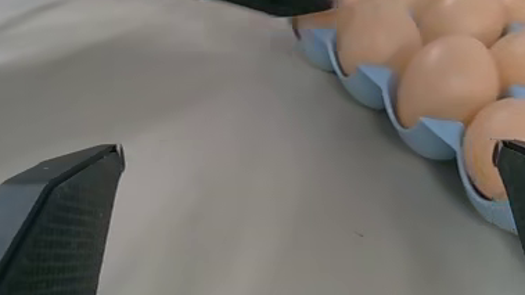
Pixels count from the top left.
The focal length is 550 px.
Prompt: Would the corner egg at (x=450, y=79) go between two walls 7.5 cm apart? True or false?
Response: True

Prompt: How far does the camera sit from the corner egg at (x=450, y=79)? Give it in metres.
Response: Roughly 0.221 m from the viewpoint.

